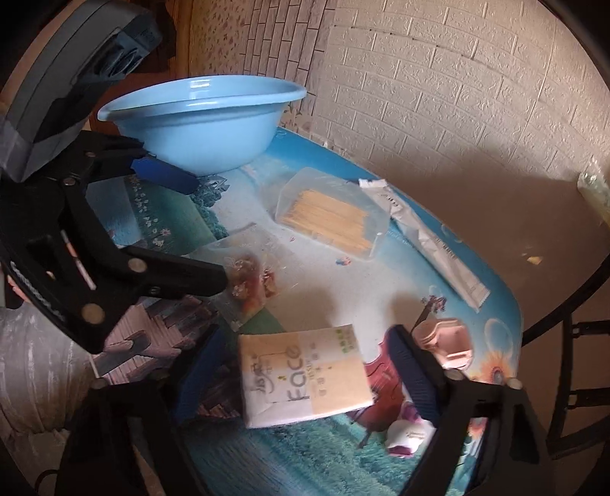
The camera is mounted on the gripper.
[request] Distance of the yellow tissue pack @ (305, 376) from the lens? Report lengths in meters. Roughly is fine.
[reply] About 0.10 meters.
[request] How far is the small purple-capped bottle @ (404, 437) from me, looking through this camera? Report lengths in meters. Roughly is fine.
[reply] About 0.09 meters.
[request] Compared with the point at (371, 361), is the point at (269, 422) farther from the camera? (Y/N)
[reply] N.
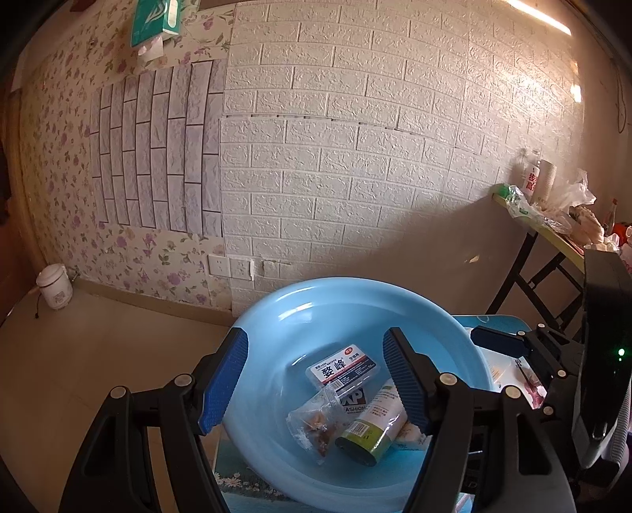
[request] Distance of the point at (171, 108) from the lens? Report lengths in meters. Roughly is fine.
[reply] About 0.53 meters.
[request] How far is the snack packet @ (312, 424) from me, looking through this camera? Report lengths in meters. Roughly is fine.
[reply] About 0.19 meters.
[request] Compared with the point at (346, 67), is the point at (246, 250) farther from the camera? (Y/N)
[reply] Y.
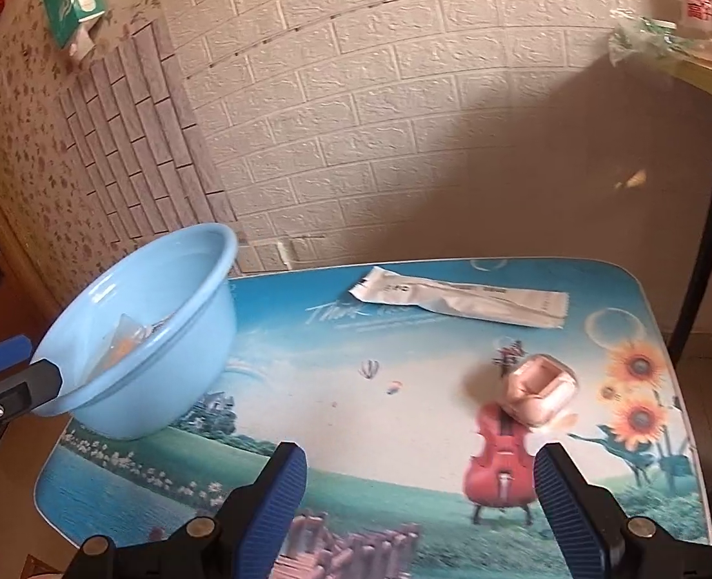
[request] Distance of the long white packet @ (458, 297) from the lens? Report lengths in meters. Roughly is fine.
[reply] About 0.31 meters.
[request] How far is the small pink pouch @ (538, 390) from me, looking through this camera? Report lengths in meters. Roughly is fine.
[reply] About 0.21 meters.
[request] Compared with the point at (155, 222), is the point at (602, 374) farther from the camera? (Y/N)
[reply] N.
